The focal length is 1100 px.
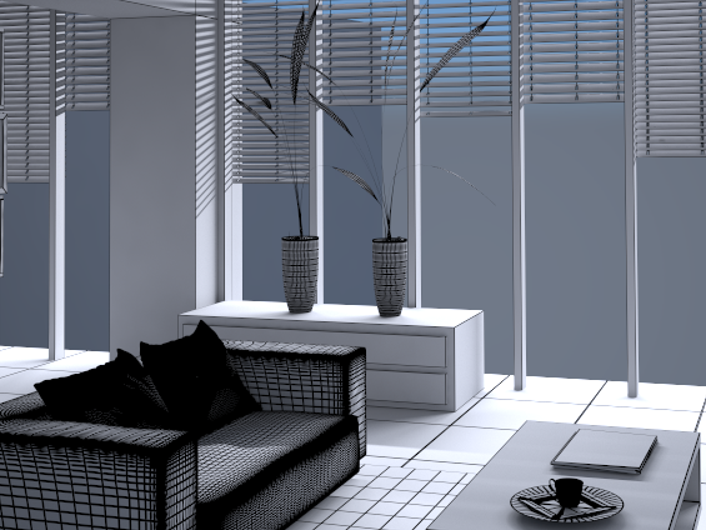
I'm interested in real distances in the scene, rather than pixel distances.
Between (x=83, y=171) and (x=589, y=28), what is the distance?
29.3 feet

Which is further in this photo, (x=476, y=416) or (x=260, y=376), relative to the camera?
(x=476, y=416)

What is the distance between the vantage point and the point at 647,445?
382cm

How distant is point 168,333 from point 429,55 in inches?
91.7

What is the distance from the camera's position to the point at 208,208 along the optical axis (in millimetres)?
6993

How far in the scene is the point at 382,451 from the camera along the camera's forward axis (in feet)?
17.5

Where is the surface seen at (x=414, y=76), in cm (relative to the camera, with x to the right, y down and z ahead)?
(36, -112, 650)

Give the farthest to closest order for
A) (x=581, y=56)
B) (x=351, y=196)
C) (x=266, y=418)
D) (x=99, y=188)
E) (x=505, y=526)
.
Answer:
(x=351, y=196) → (x=99, y=188) → (x=581, y=56) → (x=266, y=418) → (x=505, y=526)

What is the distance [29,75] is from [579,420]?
4.44 meters

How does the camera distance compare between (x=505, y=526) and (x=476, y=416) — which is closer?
(x=505, y=526)

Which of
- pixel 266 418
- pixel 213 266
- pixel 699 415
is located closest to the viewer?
pixel 266 418

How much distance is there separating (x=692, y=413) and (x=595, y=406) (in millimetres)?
519

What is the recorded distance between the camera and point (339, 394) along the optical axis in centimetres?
481

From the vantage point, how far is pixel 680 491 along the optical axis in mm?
3408

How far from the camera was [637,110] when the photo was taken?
6.15 metres

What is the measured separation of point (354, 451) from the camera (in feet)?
15.5

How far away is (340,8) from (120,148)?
1.62 m

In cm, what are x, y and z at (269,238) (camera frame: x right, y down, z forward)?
(-126, -43, 1706)

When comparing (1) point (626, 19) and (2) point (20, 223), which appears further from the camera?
(2) point (20, 223)

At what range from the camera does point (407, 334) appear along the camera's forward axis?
608 centimetres

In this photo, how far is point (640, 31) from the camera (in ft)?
19.9

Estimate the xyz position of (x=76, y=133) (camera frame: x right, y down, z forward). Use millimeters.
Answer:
(-3336, -1616, 13670)

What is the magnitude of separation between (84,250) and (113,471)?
10.7 metres
